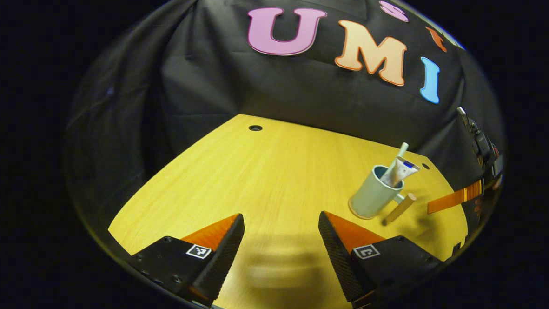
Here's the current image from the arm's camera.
1. How far off is the cup located at (374, 197) from whoever took this picture in inches?
8.8 in.
2. Can you tell me whether the spot at pixel (334, 199) or the spot at pixel (346, 51) is closer to the camera?
The spot at pixel (334, 199).
3. How far is the spot at pixel (395, 205) from me, looking through this camera in inches?
11.2 in.
4. Estimate the distance from the camera to the spot at pixel (298, 98). Use inches.
22.1 in.
5. Which sits in front relative to the camera, the spot at pixel (204, 234) or the spot at pixel (255, 114)?
The spot at pixel (204, 234).
6. Estimate depth: the spot at pixel (284, 108). Use inches.
23.7 in.
